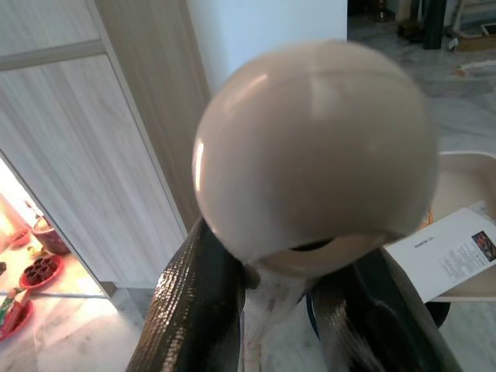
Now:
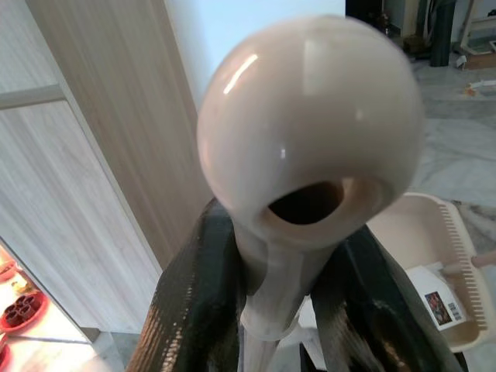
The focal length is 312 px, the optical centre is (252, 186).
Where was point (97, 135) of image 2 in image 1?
[131, 87]
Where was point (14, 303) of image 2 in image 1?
[32, 264]
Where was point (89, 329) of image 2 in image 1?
[108, 283]
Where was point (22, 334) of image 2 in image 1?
[43, 291]
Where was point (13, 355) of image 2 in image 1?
[36, 309]
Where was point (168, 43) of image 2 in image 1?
[183, 13]
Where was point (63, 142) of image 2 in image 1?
[99, 94]
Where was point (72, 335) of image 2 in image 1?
[90, 291]
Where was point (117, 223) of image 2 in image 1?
[143, 173]
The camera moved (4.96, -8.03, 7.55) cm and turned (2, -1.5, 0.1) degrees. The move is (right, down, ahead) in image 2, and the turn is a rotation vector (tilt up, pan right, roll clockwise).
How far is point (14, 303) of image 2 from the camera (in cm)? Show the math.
Match in image 1: (32, 264)
Lens distortion: small
With the camera's turn undone = (32, 264) rotated by (-2, 1.5, -0.1) degrees = (42, 275)
Parallax in x = 42 - 14 = 28 px
Pixels from centre = 42 - 252 = -210 px
Depth = (focal length * move right - pixels from centre * move ahead) / parallax = (312 * 4.96 - (-210) * 7.55) / 28 = (1547.52 - (-1585.5)) / 28 = 3133.02 / 28 = 111.9 cm
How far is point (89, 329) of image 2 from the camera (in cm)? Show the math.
Match in image 1: (108, 283)
Lens distortion: small
With the camera's turn undone = (108, 283) rotated by (-2, 1.5, -0.1) degrees = (116, 294)
Parallax in y = 294 - 329 = -35 px
Pixels from centre = 294 - 186 = 108 px
Depth = (focal length * move down - pixels from centre * move ahead) / parallax = (312 * (-8.03) - 108 * 7.55) / (-35) = (-2505.36 - 815.4) / (-35) = -3320.76 / (-35) = 94.9 cm
